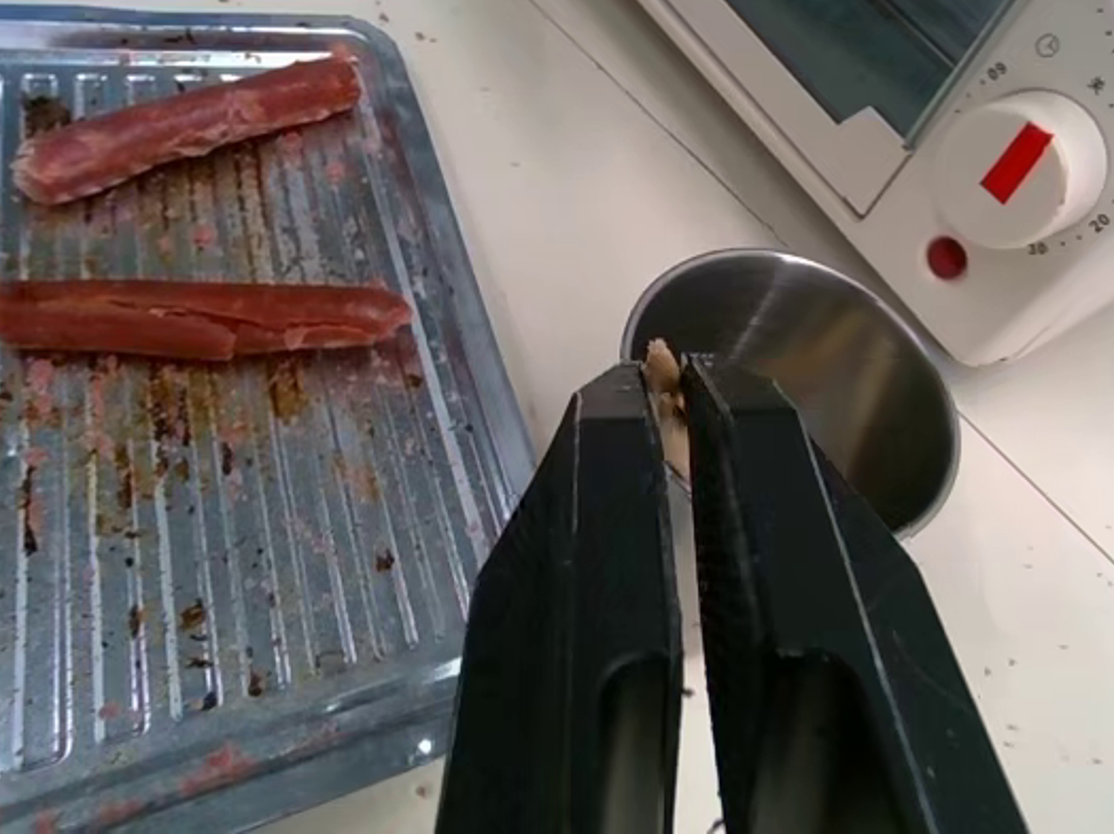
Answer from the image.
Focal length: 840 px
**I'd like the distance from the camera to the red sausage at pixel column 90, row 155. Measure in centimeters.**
21.3 centimeters.

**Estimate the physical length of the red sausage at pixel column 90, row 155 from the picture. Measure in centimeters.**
9.5 centimeters.

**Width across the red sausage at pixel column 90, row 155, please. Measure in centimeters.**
1.7 centimeters.

